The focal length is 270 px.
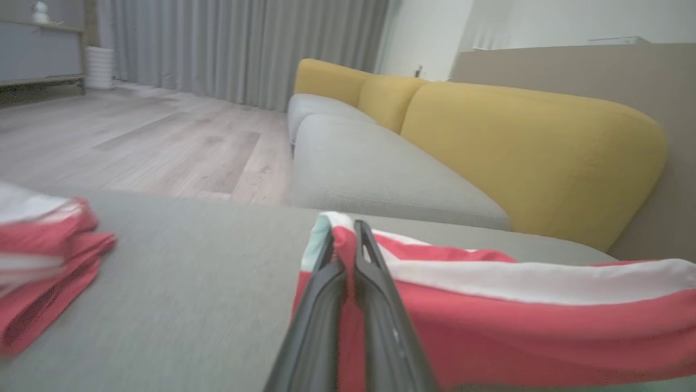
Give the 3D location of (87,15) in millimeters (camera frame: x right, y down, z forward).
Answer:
(-2244, -1655, 2107)

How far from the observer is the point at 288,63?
319.7 cm

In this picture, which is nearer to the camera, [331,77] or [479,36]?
[479,36]

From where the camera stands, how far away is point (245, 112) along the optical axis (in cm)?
284.8

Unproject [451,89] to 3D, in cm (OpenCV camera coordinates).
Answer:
(47.5, -54.9, 122.1)

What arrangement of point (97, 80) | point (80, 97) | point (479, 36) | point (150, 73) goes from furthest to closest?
point (150, 73), point (97, 80), point (80, 97), point (479, 36)

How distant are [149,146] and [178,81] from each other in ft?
7.171

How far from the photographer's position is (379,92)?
6.741 ft

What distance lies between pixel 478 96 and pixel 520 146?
0.356 m

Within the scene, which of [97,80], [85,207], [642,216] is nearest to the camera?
[85,207]

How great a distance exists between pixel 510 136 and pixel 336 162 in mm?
555

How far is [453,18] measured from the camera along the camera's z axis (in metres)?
1.789

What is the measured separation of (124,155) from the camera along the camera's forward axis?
1256mm

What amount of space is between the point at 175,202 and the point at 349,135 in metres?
0.777

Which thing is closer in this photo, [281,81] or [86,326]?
[86,326]

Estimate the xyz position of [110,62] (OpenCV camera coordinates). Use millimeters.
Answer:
(-2204, -1343, 2334)

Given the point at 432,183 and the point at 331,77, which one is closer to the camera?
the point at 432,183

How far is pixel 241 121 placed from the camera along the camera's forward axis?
8.016ft

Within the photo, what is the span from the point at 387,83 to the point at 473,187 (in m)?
1.388

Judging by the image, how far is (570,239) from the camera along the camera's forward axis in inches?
27.43

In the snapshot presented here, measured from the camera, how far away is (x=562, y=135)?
66.8 centimetres

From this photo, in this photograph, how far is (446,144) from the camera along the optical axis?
3.773ft

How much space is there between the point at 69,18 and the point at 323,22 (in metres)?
2.401
